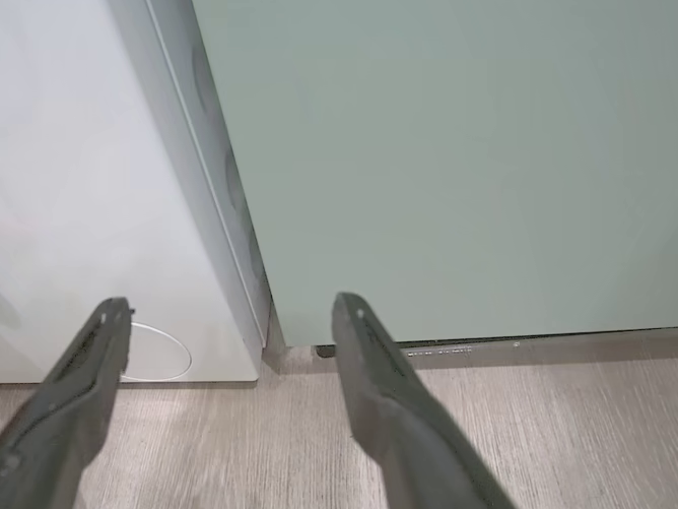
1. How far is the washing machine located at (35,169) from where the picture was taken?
About 27.7 cm
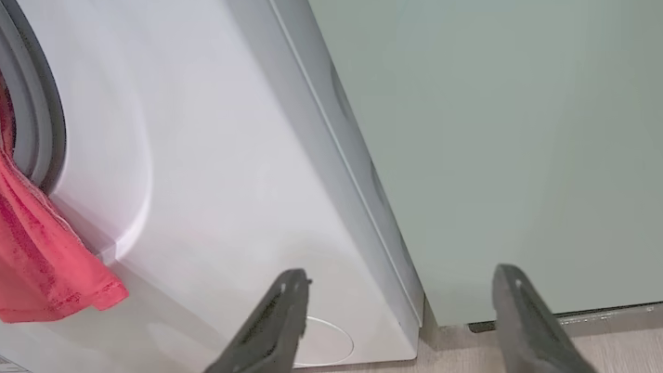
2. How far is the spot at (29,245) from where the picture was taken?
About 40.3 cm
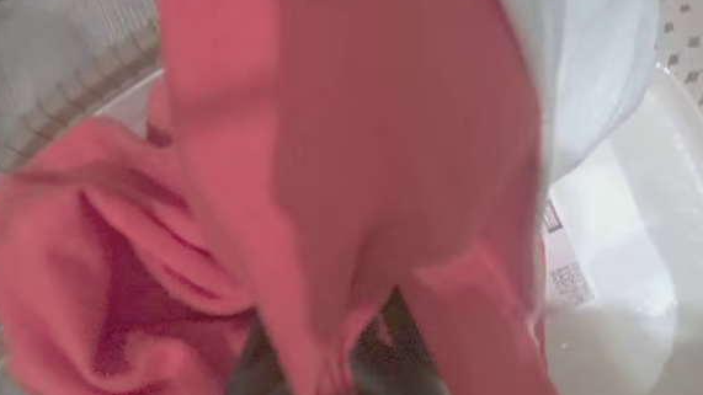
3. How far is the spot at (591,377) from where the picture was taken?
About 29.2 cm
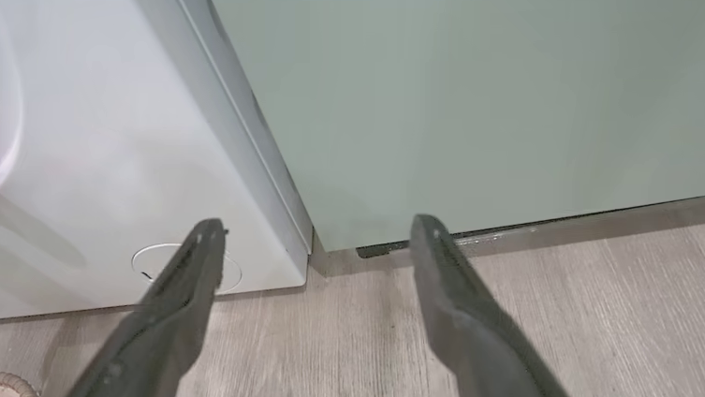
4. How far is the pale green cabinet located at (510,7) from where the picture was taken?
About 25.5 cm
